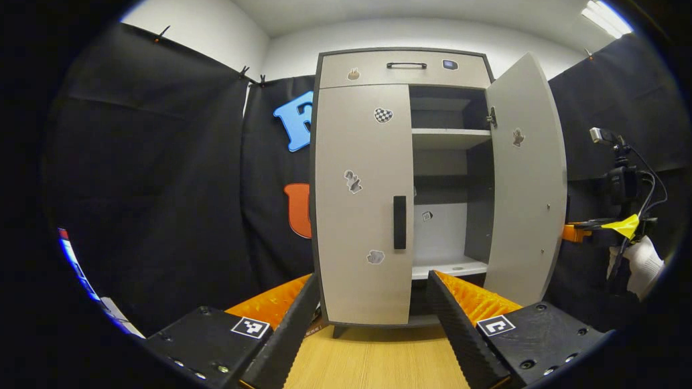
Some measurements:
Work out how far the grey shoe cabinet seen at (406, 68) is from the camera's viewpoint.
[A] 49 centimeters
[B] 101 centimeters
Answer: [A]
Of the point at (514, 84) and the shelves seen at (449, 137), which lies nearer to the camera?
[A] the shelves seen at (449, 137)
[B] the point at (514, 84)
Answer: [B]
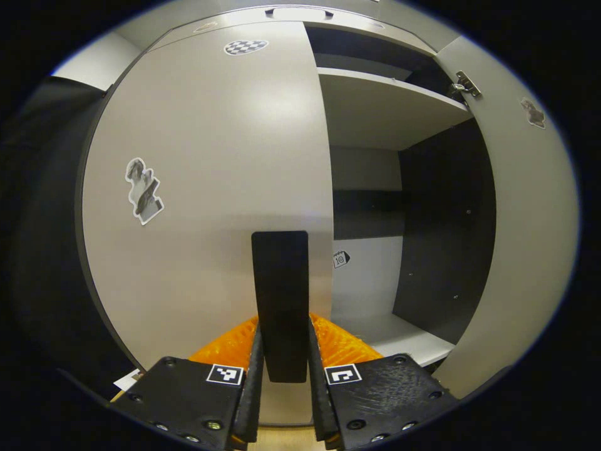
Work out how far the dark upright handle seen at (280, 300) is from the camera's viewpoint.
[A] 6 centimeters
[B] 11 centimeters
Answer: [B]
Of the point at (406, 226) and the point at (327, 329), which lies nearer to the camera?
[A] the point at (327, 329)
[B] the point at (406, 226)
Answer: [A]
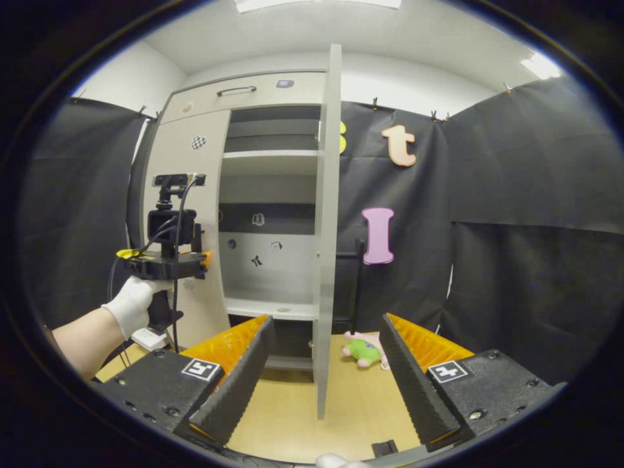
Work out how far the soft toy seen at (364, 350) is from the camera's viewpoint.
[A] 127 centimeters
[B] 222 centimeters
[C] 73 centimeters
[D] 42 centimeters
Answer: [C]
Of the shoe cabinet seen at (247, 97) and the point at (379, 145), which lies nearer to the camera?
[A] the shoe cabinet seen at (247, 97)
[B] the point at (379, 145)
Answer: [A]
